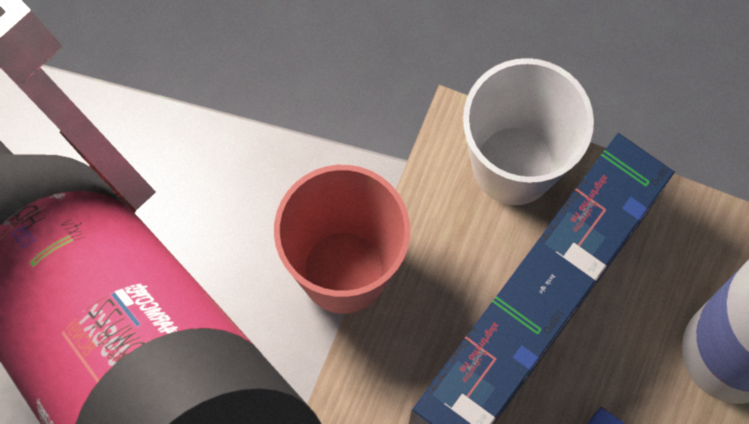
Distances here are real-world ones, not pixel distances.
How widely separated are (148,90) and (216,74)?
7.1 cm

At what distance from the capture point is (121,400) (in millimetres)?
518

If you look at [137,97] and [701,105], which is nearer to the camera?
[137,97]

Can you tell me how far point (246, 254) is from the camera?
36.25 inches

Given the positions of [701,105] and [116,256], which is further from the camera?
[701,105]

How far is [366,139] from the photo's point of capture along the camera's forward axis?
1.633 meters

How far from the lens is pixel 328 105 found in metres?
1.643

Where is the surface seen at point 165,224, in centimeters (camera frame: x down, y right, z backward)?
(0.7, -12.0, -92.5)

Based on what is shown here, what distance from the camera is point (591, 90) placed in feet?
5.412

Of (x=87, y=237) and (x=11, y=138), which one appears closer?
(x=87, y=237)

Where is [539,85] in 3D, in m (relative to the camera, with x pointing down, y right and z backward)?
(-0.069, 0.090, -0.885)

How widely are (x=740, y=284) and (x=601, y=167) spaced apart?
0.112 m

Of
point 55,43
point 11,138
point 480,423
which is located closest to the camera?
point 55,43

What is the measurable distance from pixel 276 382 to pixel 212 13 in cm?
117.9

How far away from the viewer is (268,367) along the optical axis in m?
0.536

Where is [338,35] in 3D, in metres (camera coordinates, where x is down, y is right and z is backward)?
(-0.181, -0.037, -1.663)

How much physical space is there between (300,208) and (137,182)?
24.1 centimetres

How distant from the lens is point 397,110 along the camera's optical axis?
5.386 ft

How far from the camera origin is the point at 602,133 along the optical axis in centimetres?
163.7

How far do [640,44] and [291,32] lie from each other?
360mm

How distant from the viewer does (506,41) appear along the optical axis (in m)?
1.663

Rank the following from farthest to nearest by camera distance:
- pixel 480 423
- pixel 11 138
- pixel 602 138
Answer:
pixel 602 138 > pixel 11 138 > pixel 480 423
